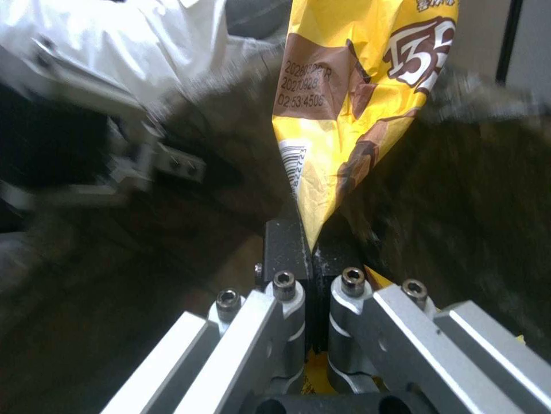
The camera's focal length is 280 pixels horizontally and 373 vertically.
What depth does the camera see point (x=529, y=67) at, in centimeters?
Roughly 54 centimeters from the viewpoint.
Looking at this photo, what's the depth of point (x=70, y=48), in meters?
Roughly 0.50 meters.
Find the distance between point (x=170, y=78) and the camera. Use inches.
Approximately 21 inches.
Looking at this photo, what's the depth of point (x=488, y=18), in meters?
About 0.60 meters from the camera.
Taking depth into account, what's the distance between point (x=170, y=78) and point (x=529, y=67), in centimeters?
Roughly 70 centimeters.
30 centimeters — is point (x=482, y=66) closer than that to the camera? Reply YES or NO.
NO
